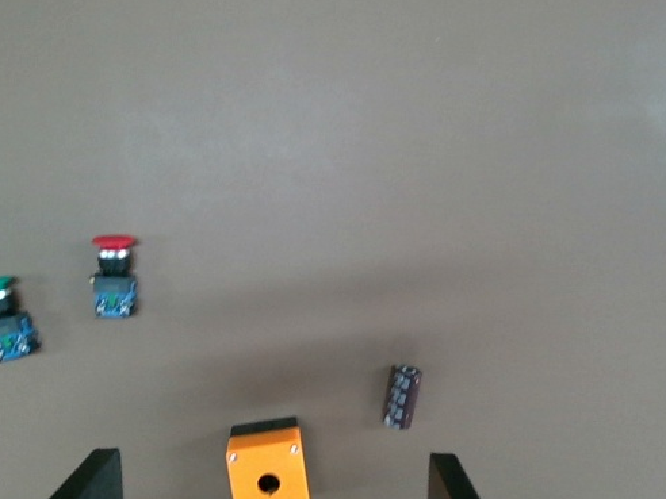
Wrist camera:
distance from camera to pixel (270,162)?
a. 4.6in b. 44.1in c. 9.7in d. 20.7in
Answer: d
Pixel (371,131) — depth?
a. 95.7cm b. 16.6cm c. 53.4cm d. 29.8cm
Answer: c
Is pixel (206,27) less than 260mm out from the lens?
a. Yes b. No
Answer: b
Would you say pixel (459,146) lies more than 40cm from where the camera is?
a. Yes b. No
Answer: a
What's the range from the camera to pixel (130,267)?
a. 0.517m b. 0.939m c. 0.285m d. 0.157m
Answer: a
